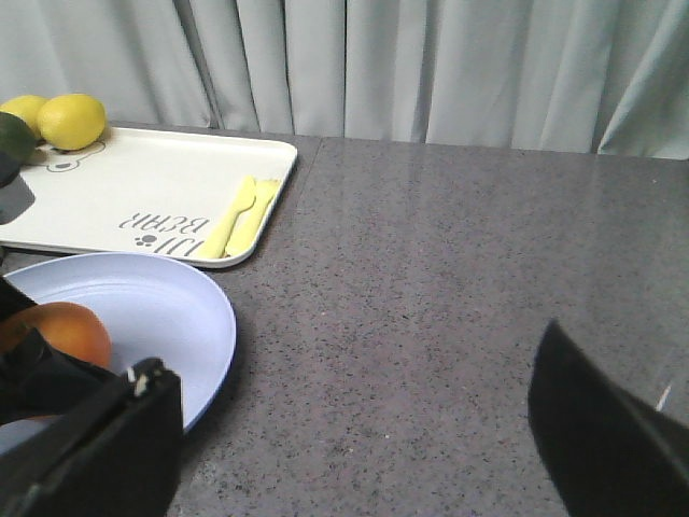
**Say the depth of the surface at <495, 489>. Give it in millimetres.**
Roughly 315 mm.

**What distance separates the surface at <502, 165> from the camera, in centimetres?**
Roughly 67 cm.

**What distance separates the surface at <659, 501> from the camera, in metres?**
Roughly 0.07 m.

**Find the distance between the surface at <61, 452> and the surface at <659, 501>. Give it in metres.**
Roughly 0.08 m.

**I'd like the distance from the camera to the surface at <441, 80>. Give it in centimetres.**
Roughly 67 cm.

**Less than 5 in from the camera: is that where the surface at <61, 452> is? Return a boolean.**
True

